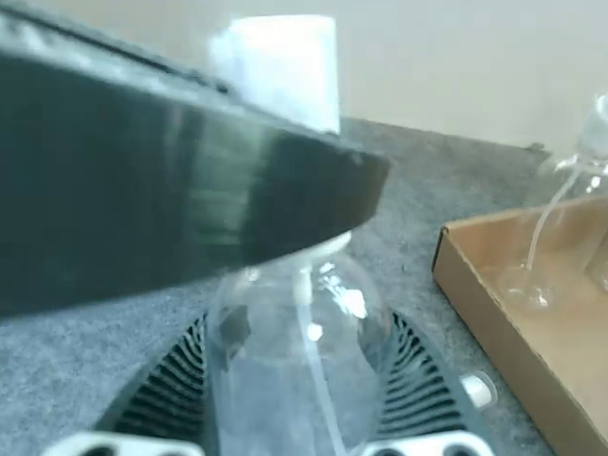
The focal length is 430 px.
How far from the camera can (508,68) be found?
38.4 cm

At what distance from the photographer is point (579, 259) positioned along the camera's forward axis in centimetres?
25.8

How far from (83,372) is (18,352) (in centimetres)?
4.3

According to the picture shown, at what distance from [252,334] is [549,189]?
205mm

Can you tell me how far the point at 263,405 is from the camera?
0.305 ft

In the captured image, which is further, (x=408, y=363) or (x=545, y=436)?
(x=545, y=436)

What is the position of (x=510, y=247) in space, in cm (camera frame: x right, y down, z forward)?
(13.4, 1.3, 28.0)

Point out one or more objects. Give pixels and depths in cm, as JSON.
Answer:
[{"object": "bottle", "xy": [286, 322], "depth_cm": 9.1}]

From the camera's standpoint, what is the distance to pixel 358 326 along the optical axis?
0.10 metres

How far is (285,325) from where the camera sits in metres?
0.09

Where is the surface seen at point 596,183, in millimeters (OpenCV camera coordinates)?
(145, -22, 211)

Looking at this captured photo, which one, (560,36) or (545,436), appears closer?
(545,436)

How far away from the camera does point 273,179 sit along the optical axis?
0.06m

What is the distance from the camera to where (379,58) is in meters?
0.42

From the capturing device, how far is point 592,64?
0.36 meters

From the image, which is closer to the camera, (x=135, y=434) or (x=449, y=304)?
(x=135, y=434)

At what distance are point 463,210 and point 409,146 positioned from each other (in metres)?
0.11

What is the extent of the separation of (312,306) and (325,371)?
0.01 metres
